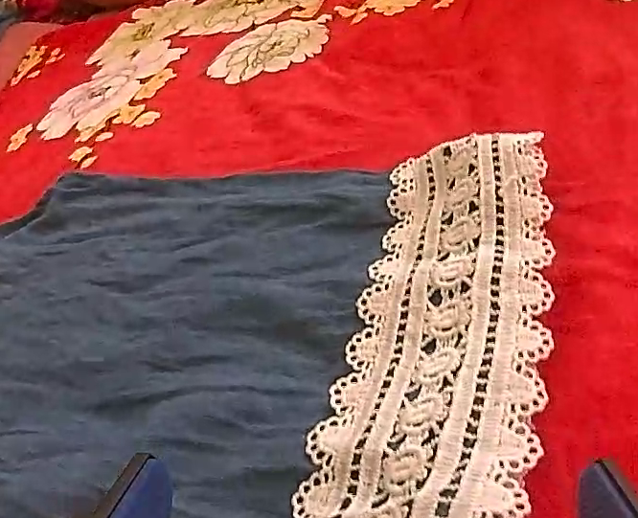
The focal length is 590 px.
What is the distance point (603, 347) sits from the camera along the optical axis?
0.169 m

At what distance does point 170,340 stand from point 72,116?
0.378 meters

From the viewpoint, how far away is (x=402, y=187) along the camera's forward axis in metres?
0.247

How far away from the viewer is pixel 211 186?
0.314 m

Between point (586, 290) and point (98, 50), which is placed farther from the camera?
point (98, 50)

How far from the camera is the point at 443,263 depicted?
20.1 cm

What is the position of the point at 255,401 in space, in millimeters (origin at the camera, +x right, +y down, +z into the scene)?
(-22, 48, 195)

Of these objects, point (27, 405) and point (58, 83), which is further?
point (58, 83)

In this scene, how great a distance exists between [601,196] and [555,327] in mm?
77

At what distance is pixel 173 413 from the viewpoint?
0.646ft

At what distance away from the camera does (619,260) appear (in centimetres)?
19.5

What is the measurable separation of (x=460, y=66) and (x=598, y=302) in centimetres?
23.1

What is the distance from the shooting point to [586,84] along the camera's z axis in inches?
11.59

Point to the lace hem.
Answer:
[428,417]

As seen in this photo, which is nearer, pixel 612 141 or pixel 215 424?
pixel 215 424

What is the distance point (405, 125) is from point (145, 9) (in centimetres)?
53.4

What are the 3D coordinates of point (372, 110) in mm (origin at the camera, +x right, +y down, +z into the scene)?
(31, -92, 354)

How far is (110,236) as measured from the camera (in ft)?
1.008
